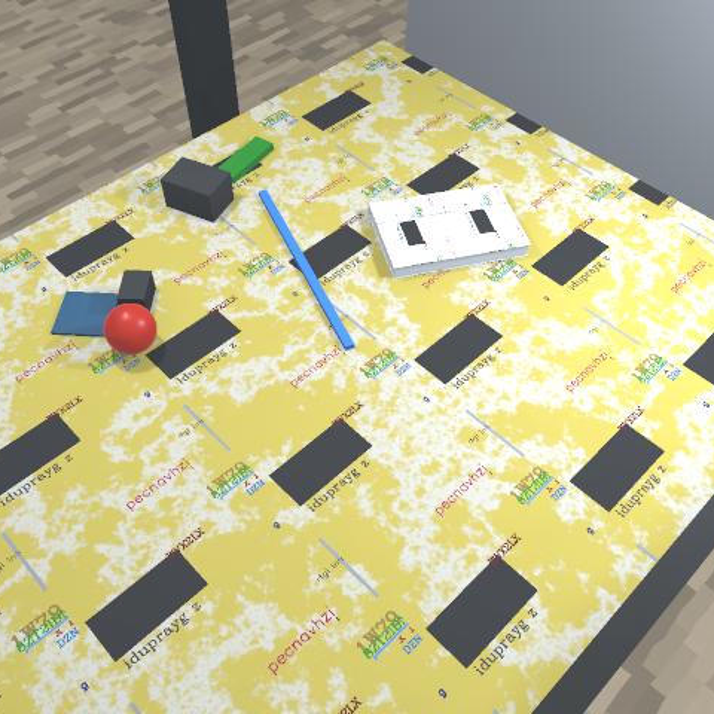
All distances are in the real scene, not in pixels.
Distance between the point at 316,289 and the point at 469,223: 21.5 cm
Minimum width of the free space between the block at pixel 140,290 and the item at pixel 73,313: 0.8 cm
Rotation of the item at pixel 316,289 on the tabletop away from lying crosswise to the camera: 66 degrees
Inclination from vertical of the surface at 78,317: 90 degrees
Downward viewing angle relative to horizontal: 52 degrees
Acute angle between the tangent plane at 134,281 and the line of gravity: 90 degrees
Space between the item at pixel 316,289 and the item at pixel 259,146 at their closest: 4.2 cm
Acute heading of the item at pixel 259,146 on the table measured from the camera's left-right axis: 57 degrees
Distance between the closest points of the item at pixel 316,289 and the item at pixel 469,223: 8.6 cm
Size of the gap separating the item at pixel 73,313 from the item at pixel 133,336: 1.5 cm
